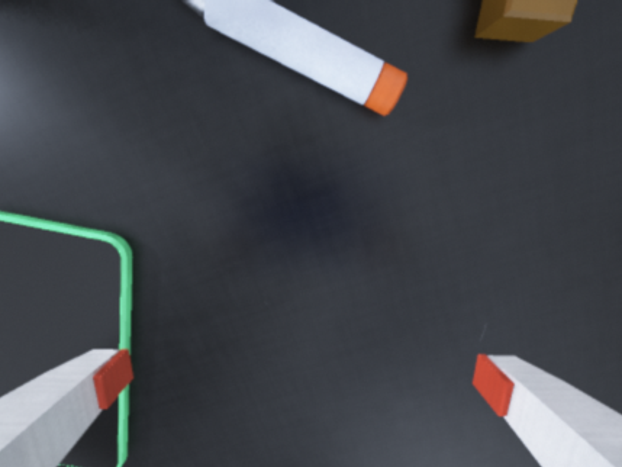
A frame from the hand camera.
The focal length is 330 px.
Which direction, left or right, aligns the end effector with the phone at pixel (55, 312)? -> left
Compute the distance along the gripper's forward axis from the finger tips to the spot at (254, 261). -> 3in
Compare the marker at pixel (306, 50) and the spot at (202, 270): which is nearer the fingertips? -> the spot at (202, 270)
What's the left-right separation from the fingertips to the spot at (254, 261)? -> left by 1in
